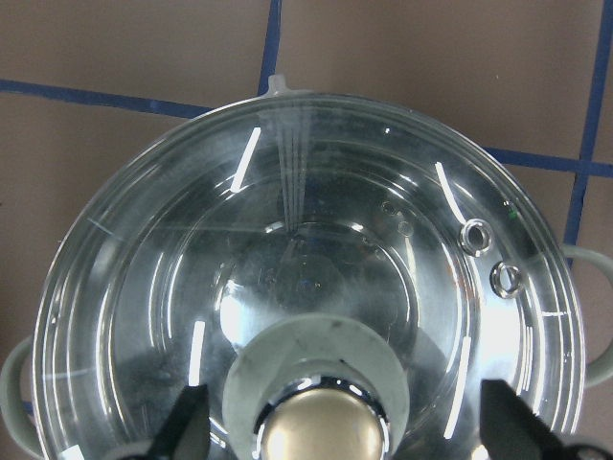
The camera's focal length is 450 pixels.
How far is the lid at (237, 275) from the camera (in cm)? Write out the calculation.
Physical size ≈ 22.0 cm
Edge pixels: (48, 276), (567, 275)
Size in the image = √((567 − 48)² + (276 − 275)²) = 519 px
Distance = focal length × physical size ÷ size in the image = 450 × 22.0 ÷ 519 = 19.1 cm
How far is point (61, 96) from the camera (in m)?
0.320
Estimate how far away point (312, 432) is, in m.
0.135
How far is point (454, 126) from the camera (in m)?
0.324
